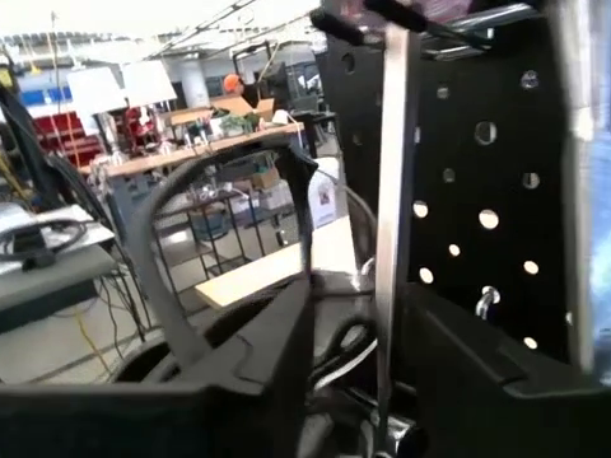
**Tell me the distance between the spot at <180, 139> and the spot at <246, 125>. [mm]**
about 425 mm

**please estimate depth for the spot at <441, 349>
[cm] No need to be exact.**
about 8 cm

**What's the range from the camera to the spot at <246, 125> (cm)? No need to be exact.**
about 269 cm

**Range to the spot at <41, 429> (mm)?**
about 37 mm

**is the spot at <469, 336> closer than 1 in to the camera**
no

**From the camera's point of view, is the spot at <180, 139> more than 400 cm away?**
no

